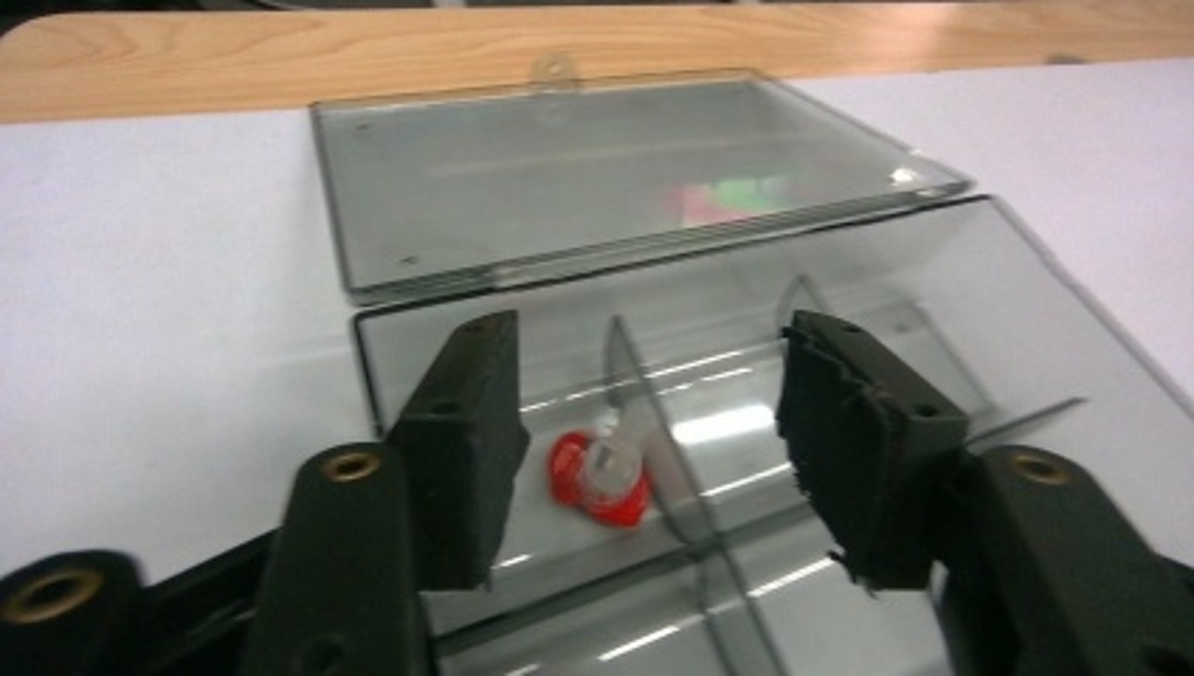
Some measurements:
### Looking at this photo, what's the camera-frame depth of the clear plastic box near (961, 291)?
21.5cm

